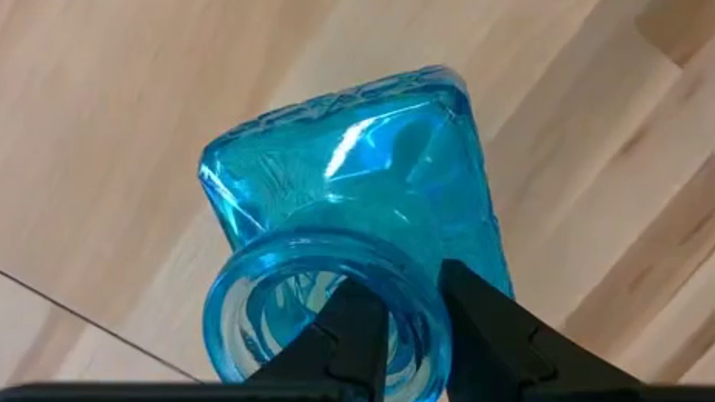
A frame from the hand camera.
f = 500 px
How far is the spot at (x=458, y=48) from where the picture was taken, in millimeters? 202 millimeters, roughly.
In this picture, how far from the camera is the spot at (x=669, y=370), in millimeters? The spot at (x=669, y=370) sits about 300 millimeters away.
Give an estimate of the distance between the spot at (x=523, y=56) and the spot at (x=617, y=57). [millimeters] Best guess: 79 millimeters.
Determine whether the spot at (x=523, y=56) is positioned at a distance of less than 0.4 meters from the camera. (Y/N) Y
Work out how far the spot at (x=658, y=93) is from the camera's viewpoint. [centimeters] Its depth is about 25.4 centimeters.
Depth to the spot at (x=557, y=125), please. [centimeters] The spot at (x=557, y=125) sits about 25.8 centimeters away.
